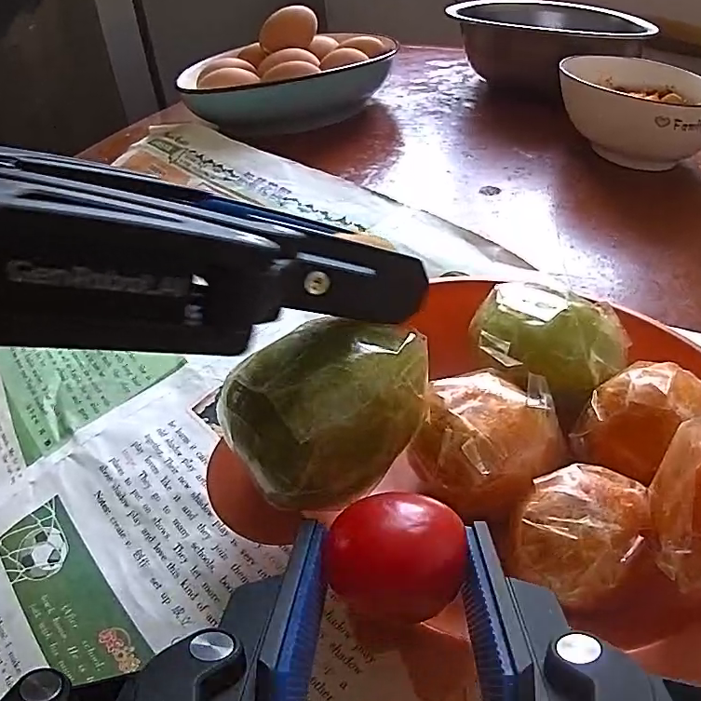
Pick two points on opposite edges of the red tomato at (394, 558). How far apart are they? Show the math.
Physical size ~ 2.6 cm
Edge pixels: (385, 622), (405, 492)
Apparent size = sqrt((405 - 385)**2 + (622 - 492)**2) = 132 px
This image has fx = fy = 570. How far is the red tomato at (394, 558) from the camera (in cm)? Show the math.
Distance = focal length * physical size / apparent size = 570 * 2.6 / 132 = 11.2 cm
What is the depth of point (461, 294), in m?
0.21
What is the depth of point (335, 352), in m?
0.13
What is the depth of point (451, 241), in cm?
25.7
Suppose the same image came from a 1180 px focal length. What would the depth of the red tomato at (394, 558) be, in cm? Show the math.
Distance = focal length * physical size / apparent size = 1180 * 2.6 / 132 = 23.2 cm
